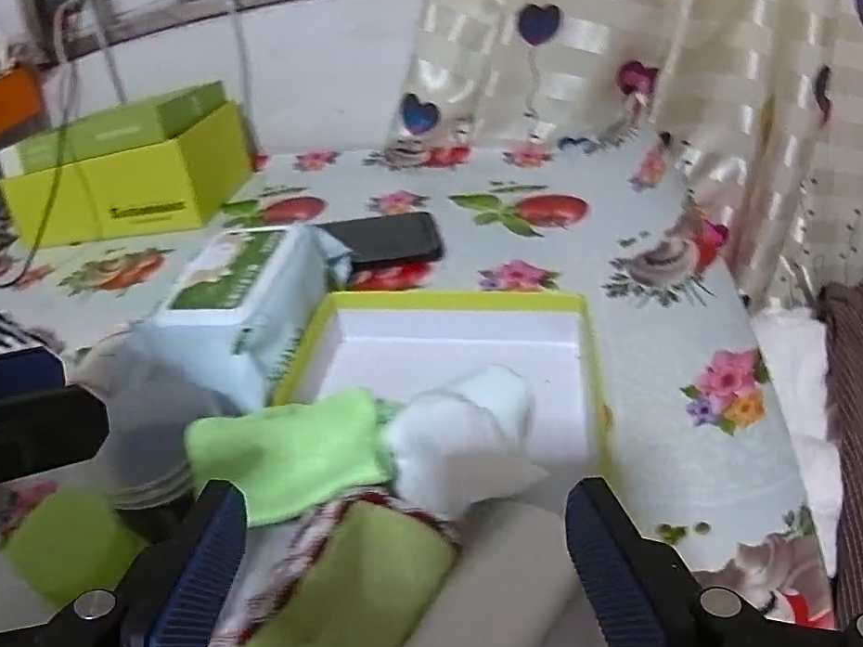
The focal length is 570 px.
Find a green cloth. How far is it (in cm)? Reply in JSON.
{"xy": [292, 455], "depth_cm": 23.3}
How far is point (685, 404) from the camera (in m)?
0.275
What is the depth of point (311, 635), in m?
0.173
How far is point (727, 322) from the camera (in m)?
0.289
